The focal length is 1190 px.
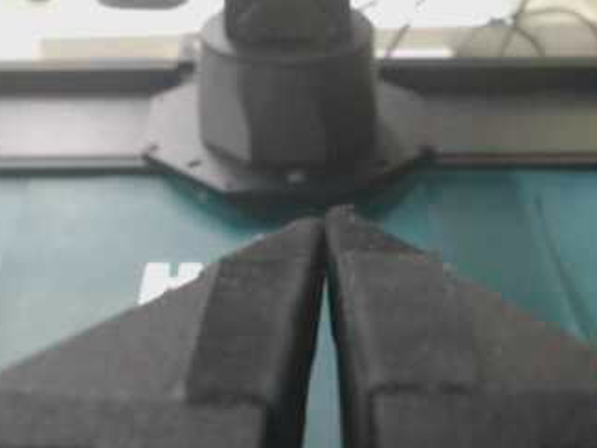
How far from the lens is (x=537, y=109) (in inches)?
32.96

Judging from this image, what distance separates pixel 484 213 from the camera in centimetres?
70.3

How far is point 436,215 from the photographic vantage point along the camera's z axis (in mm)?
699

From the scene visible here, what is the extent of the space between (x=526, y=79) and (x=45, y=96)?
34.7 centimetres

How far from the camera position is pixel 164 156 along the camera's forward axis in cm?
72.6

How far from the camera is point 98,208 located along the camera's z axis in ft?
2.298

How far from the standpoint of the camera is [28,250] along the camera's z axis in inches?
25.93

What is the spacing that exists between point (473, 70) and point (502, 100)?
32 millimetres

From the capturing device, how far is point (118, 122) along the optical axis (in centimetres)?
81.7

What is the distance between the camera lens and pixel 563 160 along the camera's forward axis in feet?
2.489

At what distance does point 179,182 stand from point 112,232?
0.222 feet

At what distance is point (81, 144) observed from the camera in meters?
0.788

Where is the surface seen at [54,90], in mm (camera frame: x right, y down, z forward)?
(-176, -96, 857)

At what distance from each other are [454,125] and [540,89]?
3.95 inches

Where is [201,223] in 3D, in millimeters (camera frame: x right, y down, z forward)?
(-56, -1, 687)

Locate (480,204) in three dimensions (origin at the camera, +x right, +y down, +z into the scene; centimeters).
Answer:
(10.8, -1.1, 71.2)
